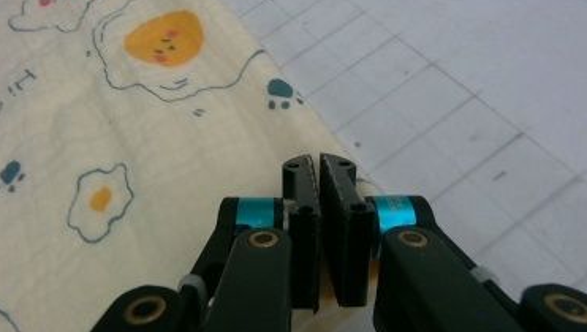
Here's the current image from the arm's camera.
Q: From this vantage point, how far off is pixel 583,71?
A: About 0.119 meters.
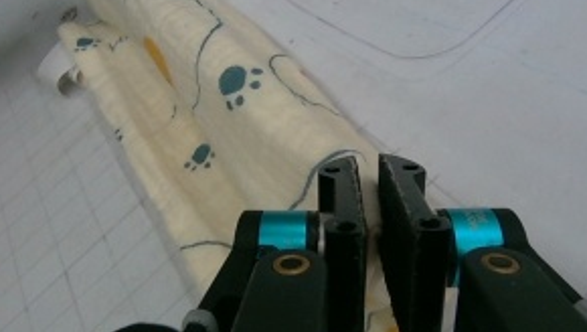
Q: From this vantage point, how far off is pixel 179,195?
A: About 0.199 meters.
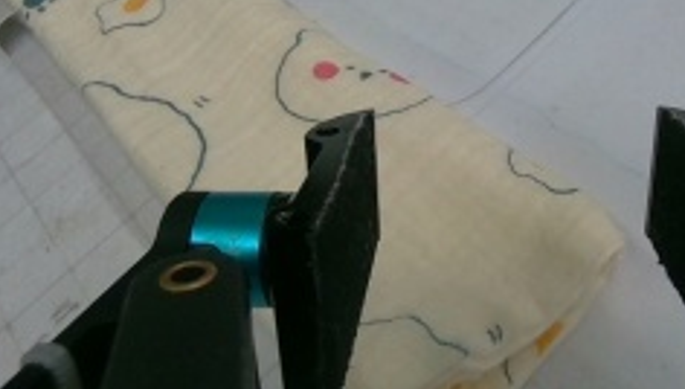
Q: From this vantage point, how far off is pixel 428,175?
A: About 0.161 meters.
